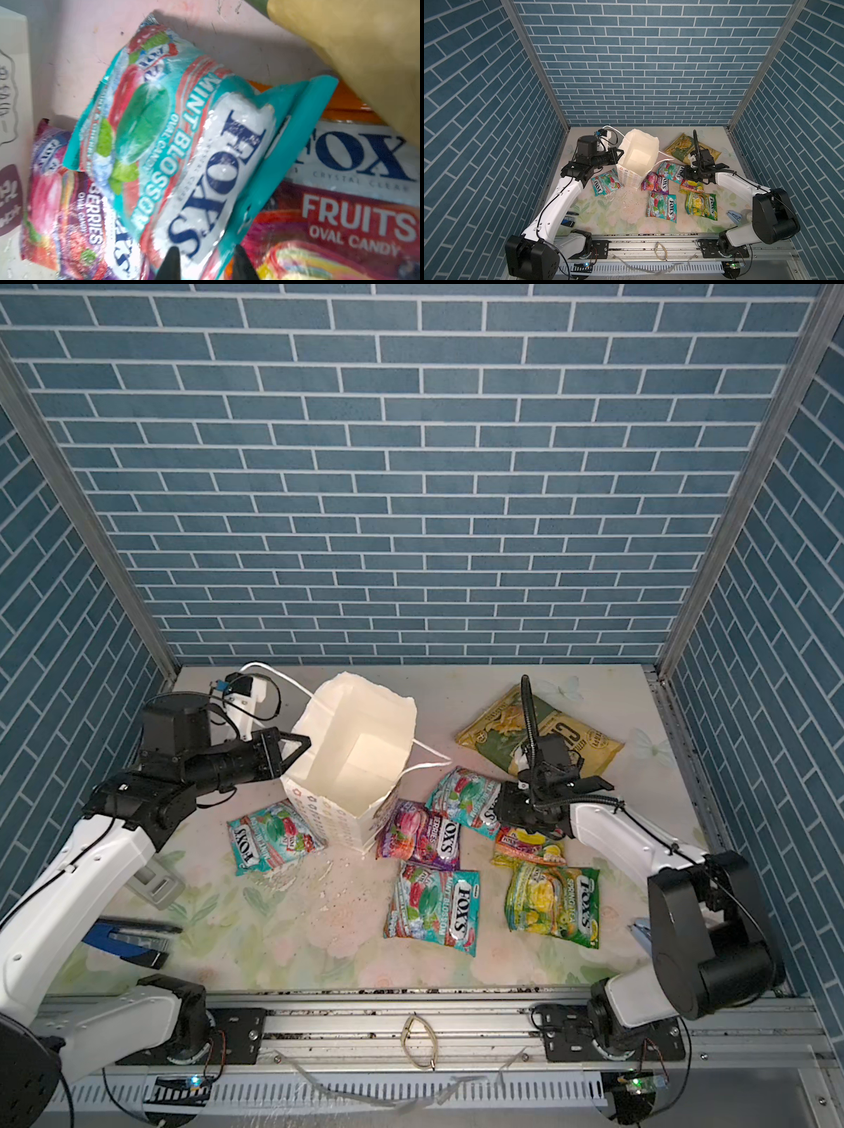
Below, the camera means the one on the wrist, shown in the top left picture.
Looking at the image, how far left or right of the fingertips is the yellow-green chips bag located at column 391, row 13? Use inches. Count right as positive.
2.2
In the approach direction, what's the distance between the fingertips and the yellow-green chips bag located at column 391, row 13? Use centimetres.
0.8
